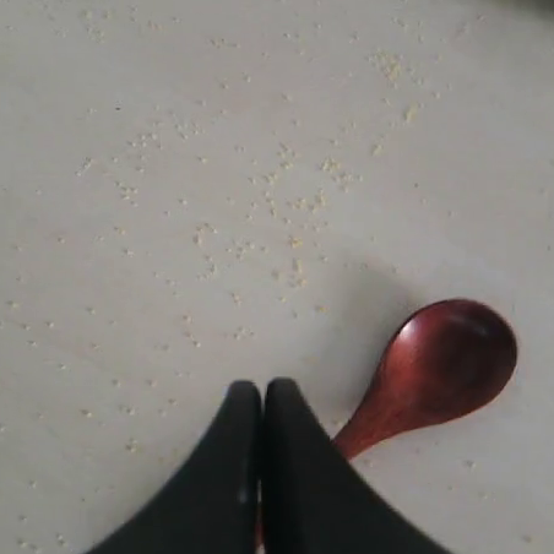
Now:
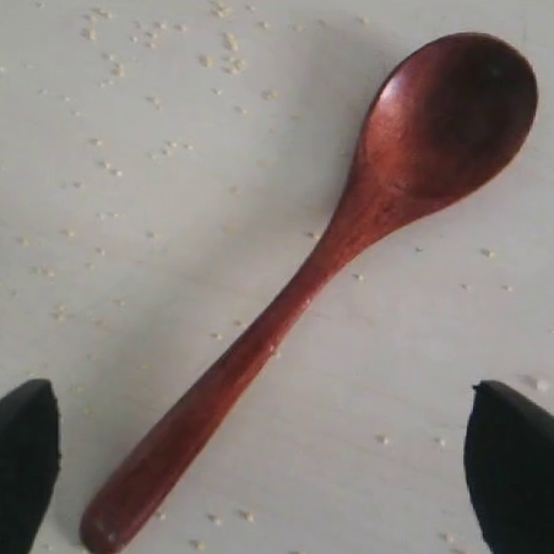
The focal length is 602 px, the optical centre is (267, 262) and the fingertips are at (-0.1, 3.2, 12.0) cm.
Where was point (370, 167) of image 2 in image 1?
[388, 380]
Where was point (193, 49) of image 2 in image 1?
[269, 265]
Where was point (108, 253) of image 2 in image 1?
[178, 404]
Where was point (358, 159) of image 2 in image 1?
[380, 372]
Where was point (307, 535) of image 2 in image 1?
out of view
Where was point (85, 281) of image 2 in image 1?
[156, 422]
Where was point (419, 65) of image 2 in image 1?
[432, 315]
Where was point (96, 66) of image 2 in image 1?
[198, 263]
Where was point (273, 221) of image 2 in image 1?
[308, 406]
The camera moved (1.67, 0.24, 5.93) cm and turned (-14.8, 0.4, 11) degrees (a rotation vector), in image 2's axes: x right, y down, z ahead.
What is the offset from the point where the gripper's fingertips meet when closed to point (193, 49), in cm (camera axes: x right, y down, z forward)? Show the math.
In image 1: (269, 265)
Lens distortion: small
Corrected for the turn = (269, 265) rotated by (14.8, -0.4, -11) degrees = (250, 107)
Disparity in y = 107 − 49 = 58 px
Pixels from centre = 107 − 262 = -155 px
Depth = (focal length × move down − pixels from centre × move ahead) ÷ disparity = (602 × 0.24 − (-155) × 5.93) ÷ 58 = (144.48 − (-919.15)) ÷ 58 = 1063.63 ÷ 58 = 18.3 cm
Right of the camera = (x − centre x) × depth ÷ focal length = (193 − 267) × 18.3 ÷ 602 = -2.2 cm
Down from the camera = (y − centre y) × depth ÷ focal length = (49 − 262) × 18.3 ÷ 602 = -6.5 cm
From the fingertips = (right, down, depth) − fingertips = (-2.2, -6.5, 18.3) − (-0.1, 3.2, 12.0) = (-2.1, -9.7, 6.3) cm
Between the fingers? no
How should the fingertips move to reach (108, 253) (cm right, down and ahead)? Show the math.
In image 1: (178, 404)
Lens distortion: small
Corrected for the turn = (178, 404) rotated by (14.8, -0.4, -11) degrees = (190, 261)
Disparity in x = 190 − 108 = 82 px
Pixels from centre = 190 − 267 = -77 px
Depth = (focal length × move right − pixels from centre × move ahead) ÷ disparity = (602 × 1.67 − (-77) × 5.93) ÷ 82 = (1005.34 − (-456.61)) ÷ 82 = 1461.95 ÷ 82 = 17.8 cm
Right of the camera = (x − centre x) × depth ÷ focal length = (108 − 267) × 17.8 ÷ 602 = -4.7 cm
Down from the camera = (y − centre y) × depth ÷ focal length = (253 − 262) × 17.8 ÷ 602 = -0.3 cm
From the fingertips = (right, down, depth) − fingertips = (-4.7, -0.3, 17.8) − (-0.1, 3.2, 12.0) = (-4.6, -3.5, 5.8) cm
Between the fingers? no
